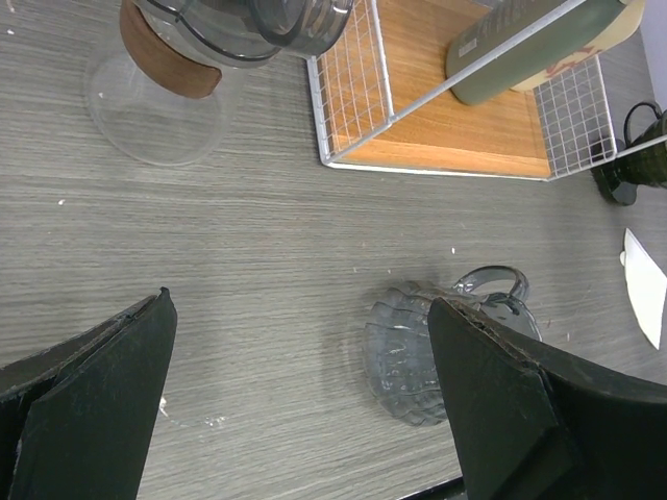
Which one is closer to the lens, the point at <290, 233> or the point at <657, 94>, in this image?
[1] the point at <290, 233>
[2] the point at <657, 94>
1
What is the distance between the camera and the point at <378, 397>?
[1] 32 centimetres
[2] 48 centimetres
1
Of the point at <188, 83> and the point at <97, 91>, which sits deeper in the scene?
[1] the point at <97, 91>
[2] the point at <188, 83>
1
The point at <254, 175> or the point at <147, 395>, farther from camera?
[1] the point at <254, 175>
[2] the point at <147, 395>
1
